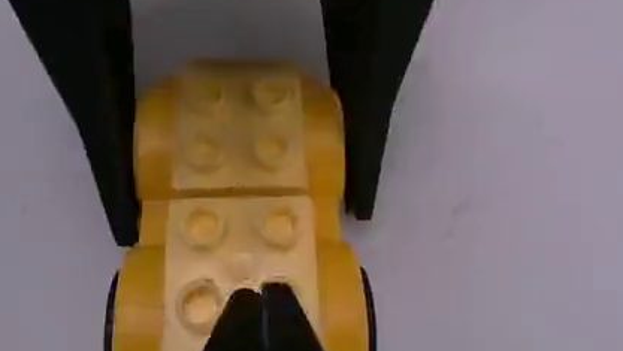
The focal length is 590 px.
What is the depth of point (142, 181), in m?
0.142
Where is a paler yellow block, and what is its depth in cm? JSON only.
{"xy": [239, 142], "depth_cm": 14.3}
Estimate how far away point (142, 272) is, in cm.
12.8
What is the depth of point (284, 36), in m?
0.213
